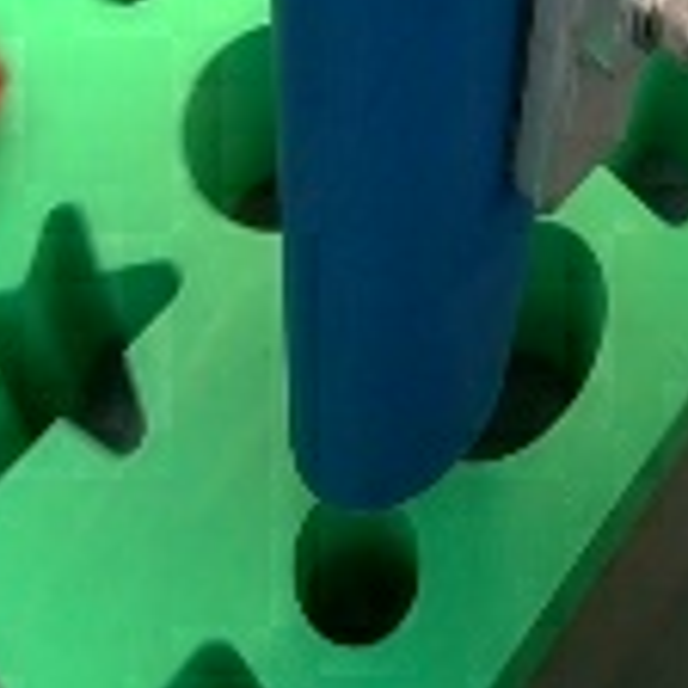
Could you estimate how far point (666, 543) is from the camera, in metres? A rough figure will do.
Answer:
About 0.25 m.
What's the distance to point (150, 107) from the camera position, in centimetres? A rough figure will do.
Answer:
About 25 cm.
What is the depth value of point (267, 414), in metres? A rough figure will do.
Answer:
About 0.22 m.
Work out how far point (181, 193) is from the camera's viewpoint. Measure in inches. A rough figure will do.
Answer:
About 10 in.
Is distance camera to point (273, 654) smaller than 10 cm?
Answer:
No.
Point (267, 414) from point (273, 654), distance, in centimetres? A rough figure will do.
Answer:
About 4 cm.
